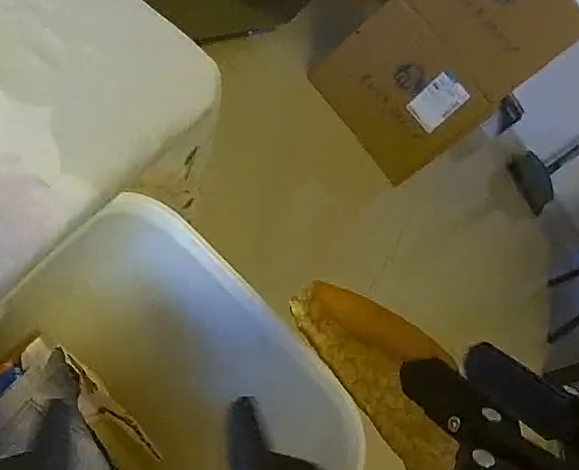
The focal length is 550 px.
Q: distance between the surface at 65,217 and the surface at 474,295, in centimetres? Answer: 125.5 centimetres.
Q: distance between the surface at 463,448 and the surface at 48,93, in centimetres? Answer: 21.6 centimetres.
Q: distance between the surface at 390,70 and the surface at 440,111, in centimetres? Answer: 13.6 centimetres.
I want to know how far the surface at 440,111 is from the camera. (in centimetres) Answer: 115.5 centimetres.
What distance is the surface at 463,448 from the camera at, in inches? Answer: 6.0 inches.
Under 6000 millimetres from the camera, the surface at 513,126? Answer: Yep.
